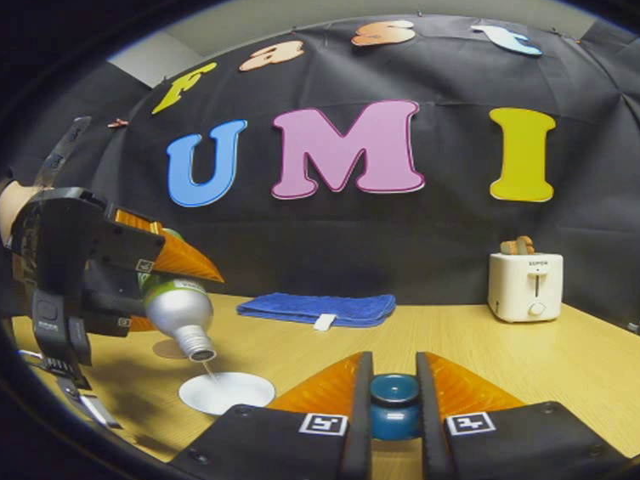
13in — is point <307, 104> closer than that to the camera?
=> no
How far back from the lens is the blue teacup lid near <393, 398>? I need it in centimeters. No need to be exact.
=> It's 9cm away.
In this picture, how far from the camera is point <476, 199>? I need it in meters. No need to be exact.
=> The depth is 0.54m.
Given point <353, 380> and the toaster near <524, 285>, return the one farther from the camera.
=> The toaster near <524, 285> sits farther back.
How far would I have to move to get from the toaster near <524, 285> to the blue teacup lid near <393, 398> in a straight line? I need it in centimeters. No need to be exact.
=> I get 46cm.
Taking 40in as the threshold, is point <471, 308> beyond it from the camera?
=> no
